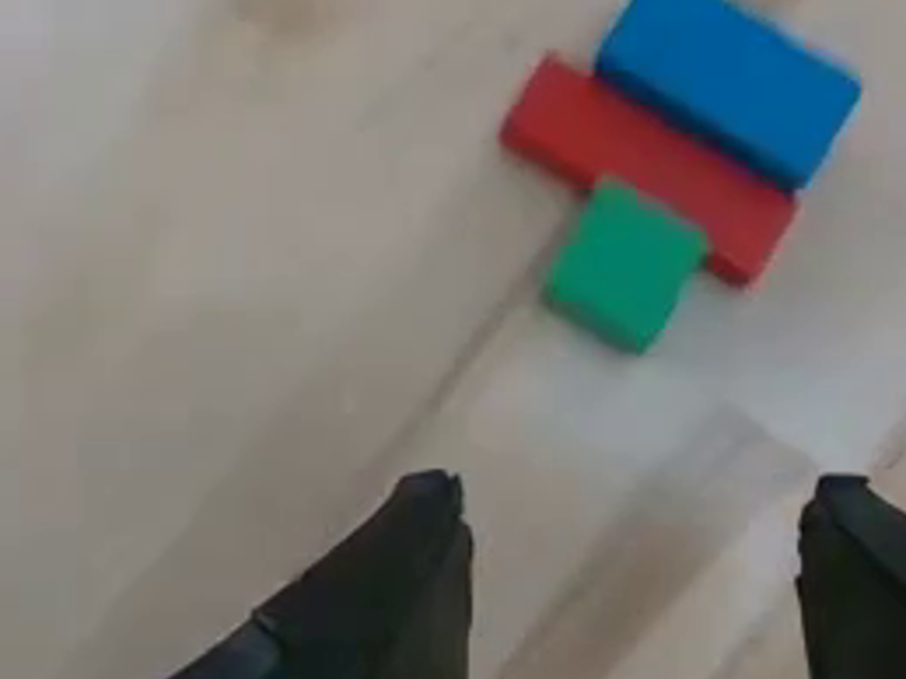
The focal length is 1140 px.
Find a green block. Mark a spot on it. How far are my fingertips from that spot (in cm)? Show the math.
Where the fingertips would meet: at (639, 524), depth ≈ 11.0 cm
Green block: at (620, 260), depth ≈ 26.6 cm
Forward = object depth − fingertip depth = 26.6 − 11.0 = 15.6 cm
Right of the fingertips ≈ 1.0 cm
Down from the fingertips ≈ -3.4 cm
Straight-line distance = √(forward² + right² + down²) = √(15.6² + 1.0² + (-3.4)²) = 16.0 cm
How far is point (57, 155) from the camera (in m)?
0.29
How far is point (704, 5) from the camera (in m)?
0.28
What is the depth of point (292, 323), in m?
0.29
